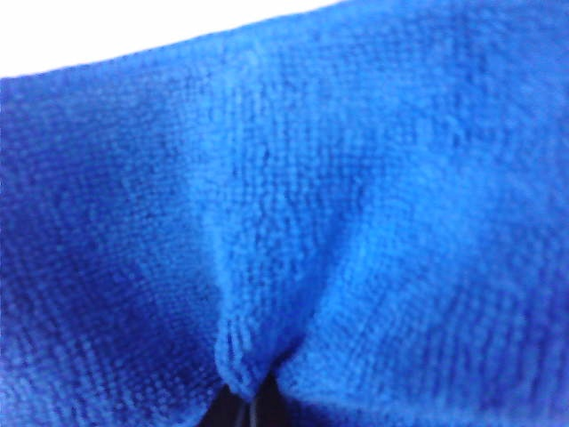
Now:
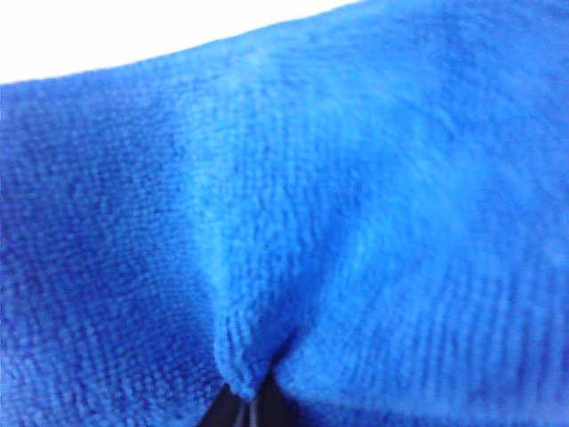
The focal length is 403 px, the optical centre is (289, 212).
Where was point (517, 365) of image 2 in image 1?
moved
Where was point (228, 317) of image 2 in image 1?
moved
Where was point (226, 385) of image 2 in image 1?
on the gripper
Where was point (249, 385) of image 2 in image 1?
moved
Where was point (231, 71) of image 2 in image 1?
moved
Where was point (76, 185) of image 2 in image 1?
moved
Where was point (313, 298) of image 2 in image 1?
moved
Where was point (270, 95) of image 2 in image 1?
moved
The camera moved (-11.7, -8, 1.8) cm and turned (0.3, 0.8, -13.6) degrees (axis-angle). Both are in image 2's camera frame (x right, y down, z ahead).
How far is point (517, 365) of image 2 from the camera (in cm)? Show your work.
In image 1: it moved, so can't triangulate
Estimated depth ≈ 8.3 cm
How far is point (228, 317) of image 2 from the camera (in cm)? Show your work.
In image 1: it moved, so can't triangulate
Estimated depth ≈ 8.8 cm
